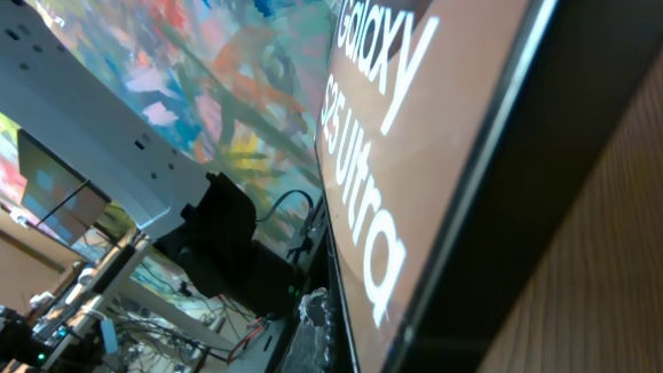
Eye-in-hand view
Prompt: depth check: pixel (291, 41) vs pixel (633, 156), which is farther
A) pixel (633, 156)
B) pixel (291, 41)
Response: B

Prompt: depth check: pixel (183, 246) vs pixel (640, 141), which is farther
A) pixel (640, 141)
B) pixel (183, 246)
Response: B

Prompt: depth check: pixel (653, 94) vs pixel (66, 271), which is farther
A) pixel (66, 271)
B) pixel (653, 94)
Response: A

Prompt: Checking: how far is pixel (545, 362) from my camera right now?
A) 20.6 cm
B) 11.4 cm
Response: A

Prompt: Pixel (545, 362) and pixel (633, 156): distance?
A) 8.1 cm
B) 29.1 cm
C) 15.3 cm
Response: C

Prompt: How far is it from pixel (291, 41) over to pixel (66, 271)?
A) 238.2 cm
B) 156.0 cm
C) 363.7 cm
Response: C

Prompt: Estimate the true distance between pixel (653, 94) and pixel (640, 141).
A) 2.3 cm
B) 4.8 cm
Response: B

